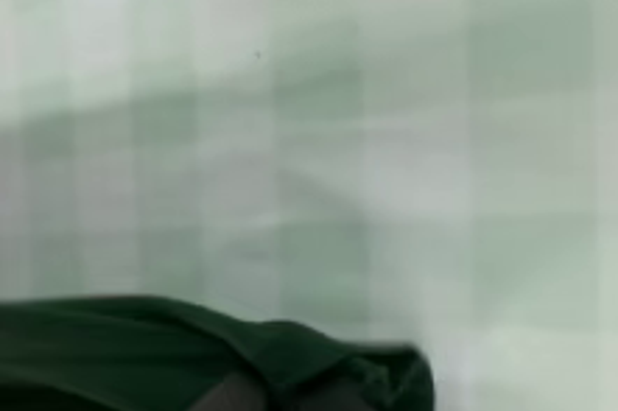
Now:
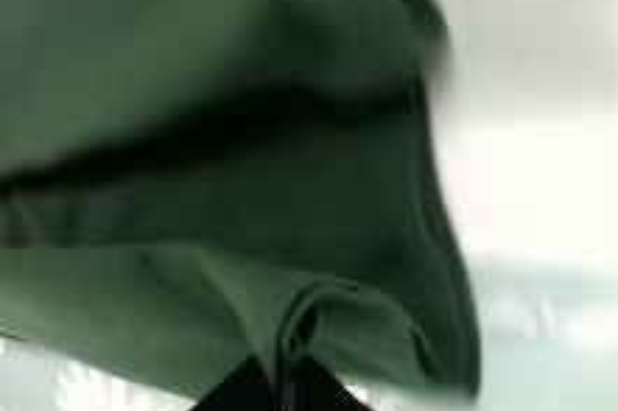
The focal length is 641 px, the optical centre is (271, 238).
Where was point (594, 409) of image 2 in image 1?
out of view
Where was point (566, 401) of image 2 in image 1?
out of view
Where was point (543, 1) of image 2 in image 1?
out of view
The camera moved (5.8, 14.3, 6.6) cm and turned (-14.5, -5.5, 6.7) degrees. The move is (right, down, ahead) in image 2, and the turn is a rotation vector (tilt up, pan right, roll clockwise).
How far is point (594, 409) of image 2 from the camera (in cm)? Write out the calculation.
Same point in image 1: out of view, so can't triangulate
Estimated depth ≈ 21.3 cm
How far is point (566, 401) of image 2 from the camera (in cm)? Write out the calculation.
Same point in image 1: out of view, so can't triangulate
Estimated depth ≈ 21.8 cm
